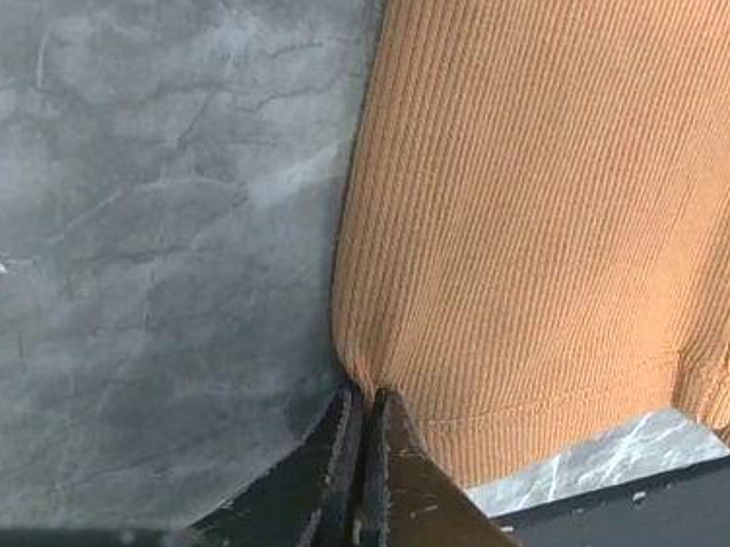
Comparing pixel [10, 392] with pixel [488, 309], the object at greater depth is pixel [488, 309].
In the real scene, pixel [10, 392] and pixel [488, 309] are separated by 8.5 cm, point to point.
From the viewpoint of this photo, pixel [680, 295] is 18.0 cm away.
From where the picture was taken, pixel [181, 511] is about 14.7 cm away.
